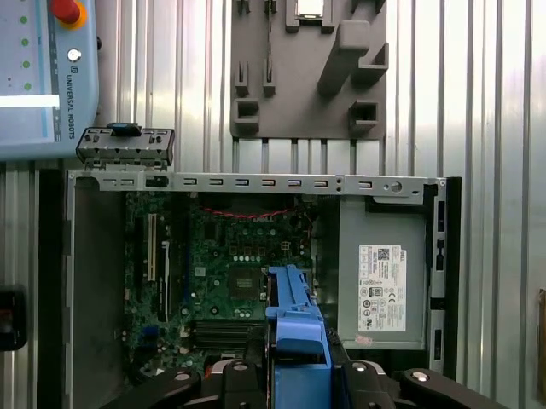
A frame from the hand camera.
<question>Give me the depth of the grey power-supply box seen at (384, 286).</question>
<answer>The depth is 30.0 centimetres.</answer>
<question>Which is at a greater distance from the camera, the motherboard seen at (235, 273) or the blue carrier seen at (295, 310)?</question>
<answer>Farther: the motherboard</answer>
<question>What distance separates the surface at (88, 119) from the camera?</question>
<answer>I'd say 41.3 centimetres.</answer>
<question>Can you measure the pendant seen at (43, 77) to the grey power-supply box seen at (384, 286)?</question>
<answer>46.7 centimetres</answer>
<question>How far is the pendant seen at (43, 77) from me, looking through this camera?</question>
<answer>41.9 centimetres or so.</answer>
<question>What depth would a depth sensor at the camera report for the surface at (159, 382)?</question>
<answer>Depth: 10.0 centimetres.</answer>
